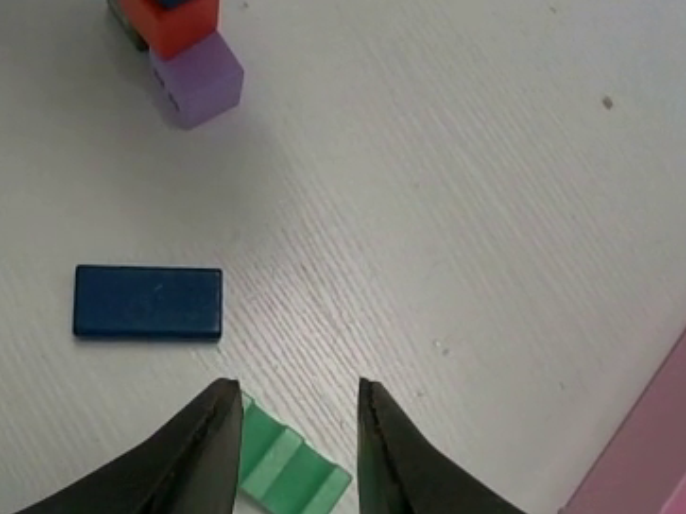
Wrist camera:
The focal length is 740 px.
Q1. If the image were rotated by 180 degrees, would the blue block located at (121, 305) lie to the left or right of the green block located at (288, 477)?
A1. Right

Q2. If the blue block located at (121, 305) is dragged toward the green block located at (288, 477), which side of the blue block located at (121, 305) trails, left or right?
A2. Left

